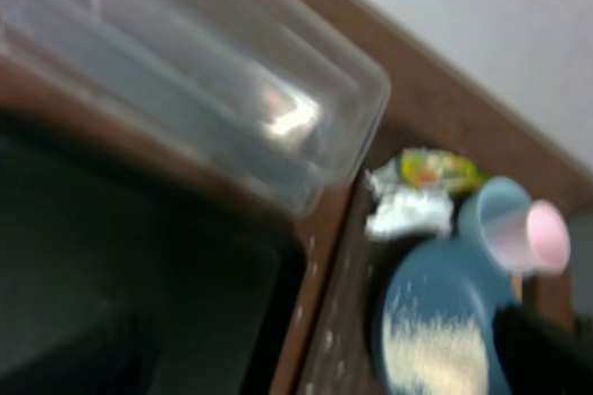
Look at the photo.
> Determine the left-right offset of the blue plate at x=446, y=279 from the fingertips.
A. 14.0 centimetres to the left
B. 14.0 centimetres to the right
B. 14.0 centimetres to the right
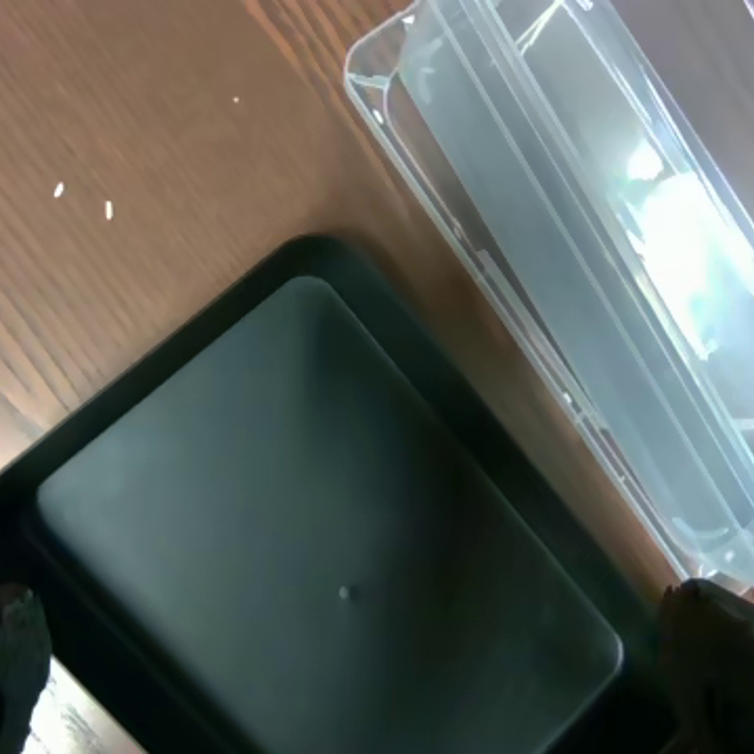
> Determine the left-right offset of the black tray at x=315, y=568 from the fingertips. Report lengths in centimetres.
1.5 centimetres to the left.
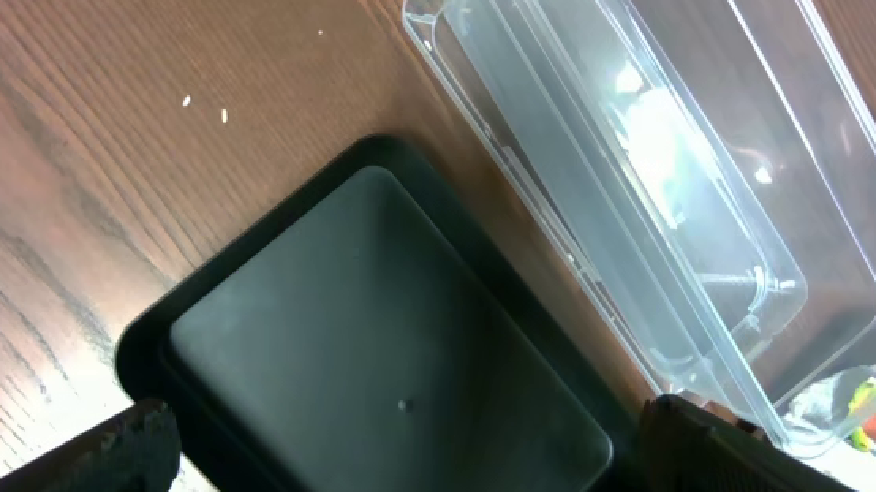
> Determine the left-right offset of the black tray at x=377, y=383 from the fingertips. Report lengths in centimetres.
1.7 centimetres to the left.
